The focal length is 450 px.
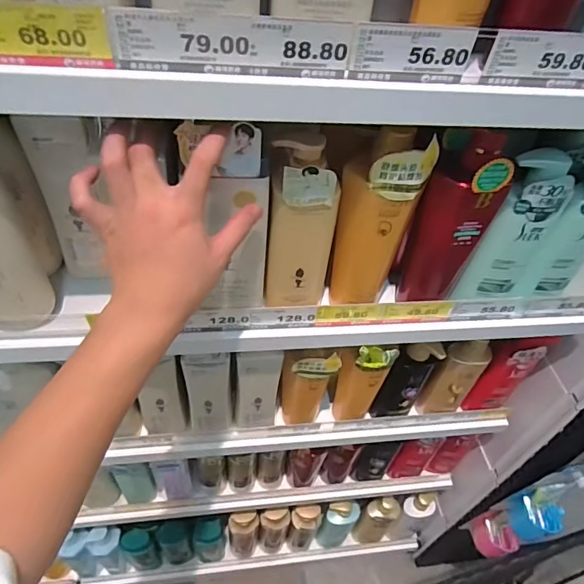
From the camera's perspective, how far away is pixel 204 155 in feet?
1.132

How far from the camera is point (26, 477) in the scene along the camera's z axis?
0.302 metres

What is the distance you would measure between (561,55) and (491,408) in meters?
0.630

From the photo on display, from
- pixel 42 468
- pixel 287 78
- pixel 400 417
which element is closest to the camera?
pixel 42 468

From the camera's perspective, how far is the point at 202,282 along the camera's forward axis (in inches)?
14.43

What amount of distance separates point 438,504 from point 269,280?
93.3cm

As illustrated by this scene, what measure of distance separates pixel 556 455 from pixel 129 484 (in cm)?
82.4

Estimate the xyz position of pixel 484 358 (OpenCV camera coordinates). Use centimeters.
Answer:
(30.3, 10.4, 70.8)

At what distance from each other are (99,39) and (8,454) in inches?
11.30

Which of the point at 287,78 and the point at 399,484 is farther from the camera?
the point at 399,484

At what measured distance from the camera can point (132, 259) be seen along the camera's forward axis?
35.1 cm

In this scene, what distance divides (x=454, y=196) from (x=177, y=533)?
1.049 m

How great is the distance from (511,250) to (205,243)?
358mm

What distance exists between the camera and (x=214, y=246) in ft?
1.209

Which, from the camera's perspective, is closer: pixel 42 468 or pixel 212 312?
pixel 42 468

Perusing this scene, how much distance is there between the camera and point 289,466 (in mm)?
964

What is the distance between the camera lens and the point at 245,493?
100.5 cm

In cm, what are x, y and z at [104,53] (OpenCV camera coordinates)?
(-12.8, -16.4, 30.9)

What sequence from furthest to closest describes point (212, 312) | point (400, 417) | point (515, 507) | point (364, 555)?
point (364, 555)
point (515, 507)
point (400, 417)
point (212, 312)

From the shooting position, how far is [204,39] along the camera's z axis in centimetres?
31.0

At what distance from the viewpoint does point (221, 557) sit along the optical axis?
119.2 centimetres

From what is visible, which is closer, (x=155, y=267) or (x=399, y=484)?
(x=155, y=267)

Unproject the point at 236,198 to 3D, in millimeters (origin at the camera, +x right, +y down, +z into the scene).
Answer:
(-52, -88, 422)
